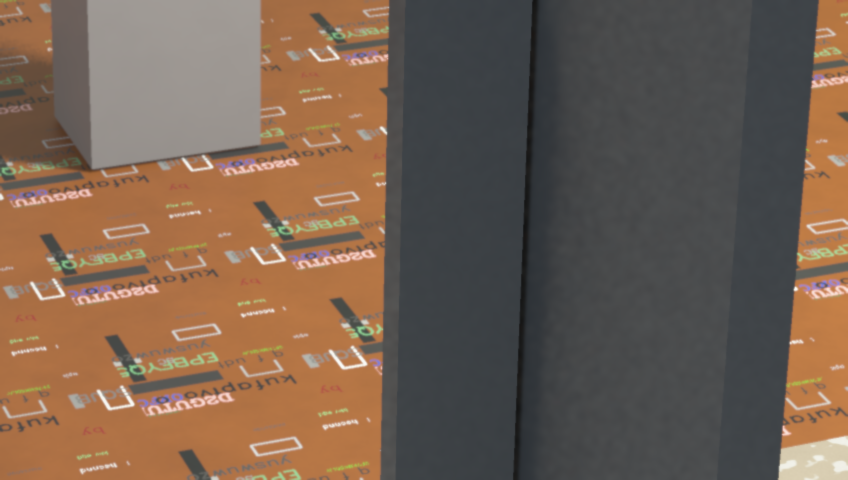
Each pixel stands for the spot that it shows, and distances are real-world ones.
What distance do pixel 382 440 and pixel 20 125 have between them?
252.9 cm

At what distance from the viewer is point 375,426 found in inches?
105.65

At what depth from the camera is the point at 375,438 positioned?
2666 millimetres

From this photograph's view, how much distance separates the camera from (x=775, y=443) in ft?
1.320

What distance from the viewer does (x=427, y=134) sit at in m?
0.632

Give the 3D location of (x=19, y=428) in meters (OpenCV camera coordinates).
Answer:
(-0.342, 0.159, 2.667)

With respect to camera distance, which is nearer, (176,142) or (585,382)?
(585,382)

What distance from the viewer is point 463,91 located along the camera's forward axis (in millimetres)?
629

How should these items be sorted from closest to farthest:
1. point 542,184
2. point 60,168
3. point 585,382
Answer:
point 585,382
point 542,184
point 60,168

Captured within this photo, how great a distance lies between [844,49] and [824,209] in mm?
403

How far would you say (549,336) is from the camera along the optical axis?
1.994ft

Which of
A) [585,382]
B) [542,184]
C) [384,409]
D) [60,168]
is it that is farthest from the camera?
[60,168]

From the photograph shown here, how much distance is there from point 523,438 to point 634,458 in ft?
0.583

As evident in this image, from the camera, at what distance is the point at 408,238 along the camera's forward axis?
25.30 inches

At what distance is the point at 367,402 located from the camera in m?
2.720

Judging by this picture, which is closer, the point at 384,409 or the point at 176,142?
the point at 384,409

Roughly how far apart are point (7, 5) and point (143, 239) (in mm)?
600

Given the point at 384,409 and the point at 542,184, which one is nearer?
the point at 542,184

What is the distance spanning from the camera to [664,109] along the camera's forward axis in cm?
44.9

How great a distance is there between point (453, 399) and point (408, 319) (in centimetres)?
2.1

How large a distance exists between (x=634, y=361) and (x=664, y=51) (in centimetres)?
5.7

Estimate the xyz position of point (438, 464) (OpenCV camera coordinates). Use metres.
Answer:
(0.003, 0.047, 0.667)

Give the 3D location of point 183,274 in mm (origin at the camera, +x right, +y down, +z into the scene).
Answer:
(-223, 32, 2926)
